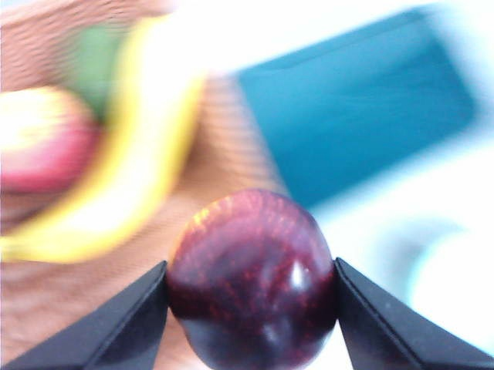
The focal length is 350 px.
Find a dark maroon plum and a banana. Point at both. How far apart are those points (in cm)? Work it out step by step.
Dark maroon plum: pixel (251, 277), depth ~ 9.3 cm
Banana: pixel (136, 169), depth ~ 24.7 cm
Difference in the image plane ~ 8.9 cm
Depth difference = 24.7 - 9.3 = 15.4 cm
Distance = sqrt(difference in the image plane**2 + depth difference**2) = sqrt(8.9**2 + 15.4**2) = 17.8 cm
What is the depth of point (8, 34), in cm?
25.3
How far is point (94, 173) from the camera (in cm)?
26.3
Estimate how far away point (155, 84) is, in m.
0.240
